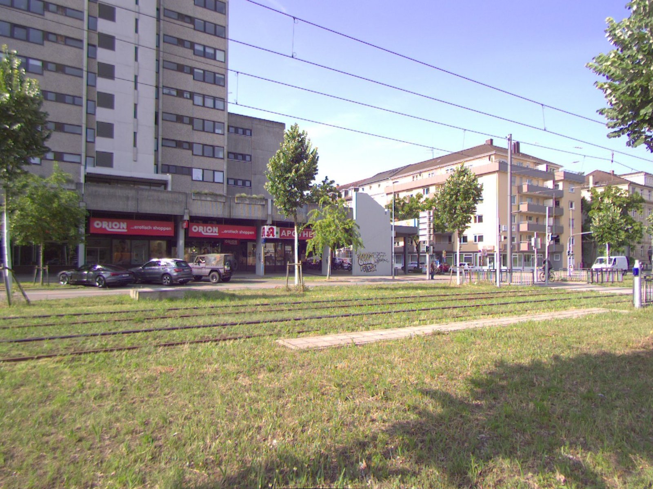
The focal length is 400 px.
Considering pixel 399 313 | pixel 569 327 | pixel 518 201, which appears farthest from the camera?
pixel 518 201

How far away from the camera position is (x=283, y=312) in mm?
9651

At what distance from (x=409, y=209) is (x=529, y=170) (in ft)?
78.1

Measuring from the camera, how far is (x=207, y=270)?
28435mm

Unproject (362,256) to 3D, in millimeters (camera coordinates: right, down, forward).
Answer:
(3721, 1240, 41616)

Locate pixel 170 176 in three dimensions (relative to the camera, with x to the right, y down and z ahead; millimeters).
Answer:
(-17073, -7203, 43647)

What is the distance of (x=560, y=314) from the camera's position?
31.6 ft

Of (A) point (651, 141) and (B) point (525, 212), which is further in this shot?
(B) point (525, 212)

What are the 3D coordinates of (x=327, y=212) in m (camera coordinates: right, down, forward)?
(0.10, -2.48, 32.94)

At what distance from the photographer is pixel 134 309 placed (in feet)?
32.6

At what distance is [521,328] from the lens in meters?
7.58

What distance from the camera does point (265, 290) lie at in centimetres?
1601

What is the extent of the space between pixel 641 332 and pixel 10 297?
15.0 m

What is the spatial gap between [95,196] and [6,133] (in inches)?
720

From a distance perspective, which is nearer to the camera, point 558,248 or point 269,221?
point 269,221

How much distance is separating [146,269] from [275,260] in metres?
19.2

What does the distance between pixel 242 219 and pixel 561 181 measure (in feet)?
173

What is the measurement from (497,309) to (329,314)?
4.52 metres

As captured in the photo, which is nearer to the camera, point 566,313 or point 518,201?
point 566,313

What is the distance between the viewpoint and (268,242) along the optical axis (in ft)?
173

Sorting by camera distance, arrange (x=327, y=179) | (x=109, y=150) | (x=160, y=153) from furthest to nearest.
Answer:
(x=327, y=179), (x=160, y=153), (x=109, y=150)

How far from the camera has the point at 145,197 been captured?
99.5 feet

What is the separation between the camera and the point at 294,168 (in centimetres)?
1721
